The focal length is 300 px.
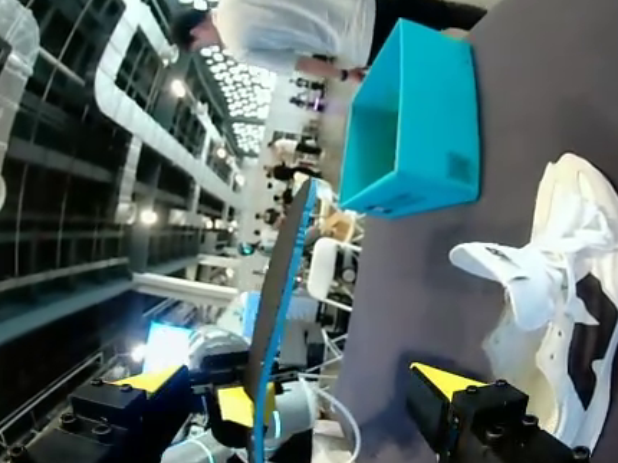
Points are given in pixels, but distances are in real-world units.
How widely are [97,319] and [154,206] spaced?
3165mm

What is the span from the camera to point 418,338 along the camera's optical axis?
502mm

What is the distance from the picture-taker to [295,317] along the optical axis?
318.0 cm

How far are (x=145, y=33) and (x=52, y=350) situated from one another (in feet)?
20.829

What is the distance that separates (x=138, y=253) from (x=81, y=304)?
2.195 meters

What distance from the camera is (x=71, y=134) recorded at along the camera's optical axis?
3.800 metres

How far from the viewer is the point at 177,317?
6.674m

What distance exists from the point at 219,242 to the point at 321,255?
6.410 m

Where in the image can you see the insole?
(285, 278)

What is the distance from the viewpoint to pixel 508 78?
12.95 inches

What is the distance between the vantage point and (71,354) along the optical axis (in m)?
4.110

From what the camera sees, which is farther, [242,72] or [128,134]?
[242,72]

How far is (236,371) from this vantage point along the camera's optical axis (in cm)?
27.2

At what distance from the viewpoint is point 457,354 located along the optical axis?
1.236 feet

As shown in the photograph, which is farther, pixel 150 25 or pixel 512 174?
pixel 150 25

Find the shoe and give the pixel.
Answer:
(566, 286)

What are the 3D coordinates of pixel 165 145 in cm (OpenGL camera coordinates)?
(-352.0, 219.5, -674.3)

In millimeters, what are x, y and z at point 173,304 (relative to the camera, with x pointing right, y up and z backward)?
(-3369, -1753, -6814)

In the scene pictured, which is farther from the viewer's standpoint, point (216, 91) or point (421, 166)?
point (216, 91)
